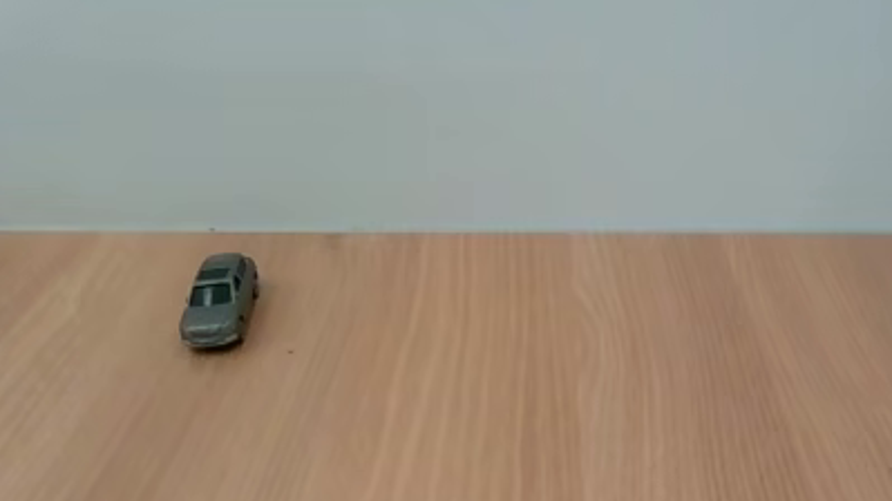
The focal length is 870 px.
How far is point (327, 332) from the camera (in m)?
0.407
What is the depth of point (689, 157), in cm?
46.3
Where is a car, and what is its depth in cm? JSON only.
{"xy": [224, 294], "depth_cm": 39.8}
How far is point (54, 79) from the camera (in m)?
0.444
